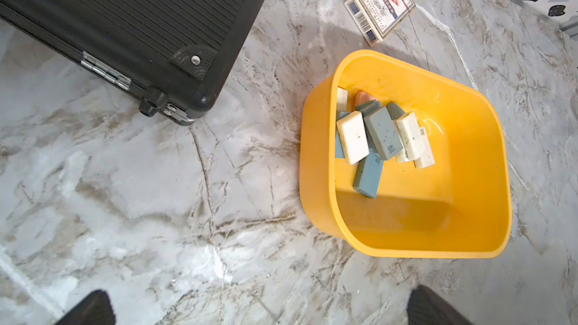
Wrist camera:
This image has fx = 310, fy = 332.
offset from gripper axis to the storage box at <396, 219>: Right by 15 centimetres and down by 14 centimetres.
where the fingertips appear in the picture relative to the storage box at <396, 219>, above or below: Below.
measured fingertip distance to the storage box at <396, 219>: 28 centimetres.
